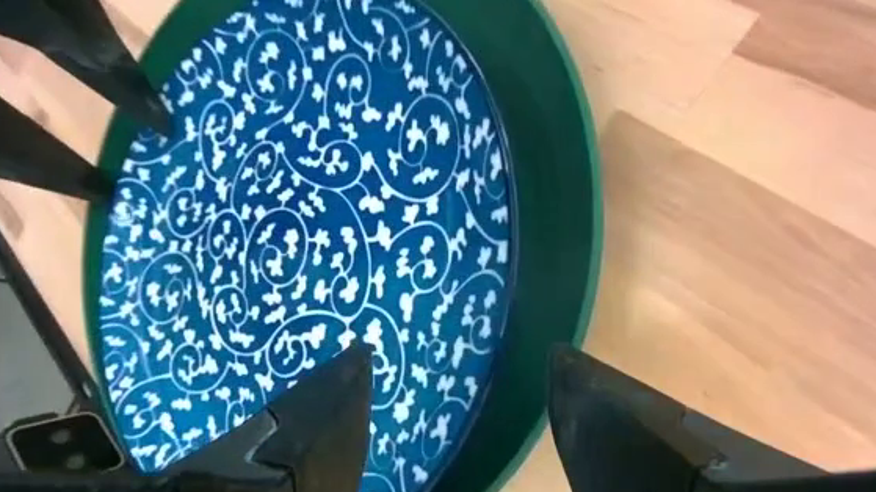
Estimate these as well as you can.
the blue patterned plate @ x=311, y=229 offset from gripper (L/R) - left 5.4 cm
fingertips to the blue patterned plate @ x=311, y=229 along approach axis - 8.5 cm
